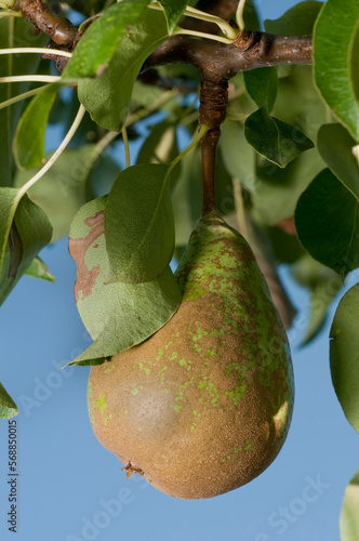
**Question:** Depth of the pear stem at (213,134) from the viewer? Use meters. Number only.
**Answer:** 0.416

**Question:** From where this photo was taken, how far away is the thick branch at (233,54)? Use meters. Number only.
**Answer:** 0.390

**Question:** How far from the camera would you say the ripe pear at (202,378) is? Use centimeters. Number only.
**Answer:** 35.9

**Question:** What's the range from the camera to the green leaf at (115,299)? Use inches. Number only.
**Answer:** 14.6

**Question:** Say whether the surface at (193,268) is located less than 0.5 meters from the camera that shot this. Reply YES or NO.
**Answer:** YES

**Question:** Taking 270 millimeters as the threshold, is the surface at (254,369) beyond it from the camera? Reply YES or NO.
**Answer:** YES

